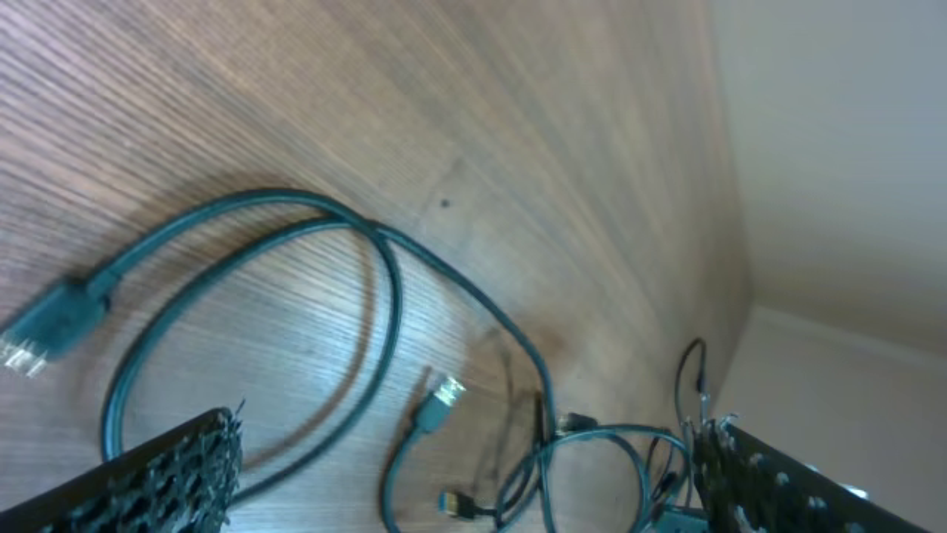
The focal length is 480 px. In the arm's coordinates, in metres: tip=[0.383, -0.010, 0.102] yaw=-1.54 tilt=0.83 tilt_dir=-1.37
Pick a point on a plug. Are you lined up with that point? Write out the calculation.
Plug: pixel (61, 317)
Going straight down, the gripper lands at: (228, 287)
Offset right in the picture ≈ -0.047 m
Offset up in the picture ≈ 0.005 m (measured in the arm's xy plane; from this camera angle, the point appears below the landing spot)
Picture right, in the arm's axes = (cos(yaw), sin(yaw)) = (cos(-1.54), sin(-1.54)) = (0.031, -1.000)
Picture up, in the arm's axes = (-sin(yaw), cos(yaw)) = (1.000, 0.031)
Move = offset right · picture right + offset up · picture up = -0.047 · (0.031, -1.000) + 0.005 · (1.000, 0.031) = (0.004, 0.047) m
Goal = tip + move = (0.383, -0.010) + (0.004, 0.047) = (0.387, 0.037) m
Length of the move = √(0.004² + 0.047²) = 0.047 m
Lined up (within 0.02 m)? 0.047 ≥ 0.02, so no
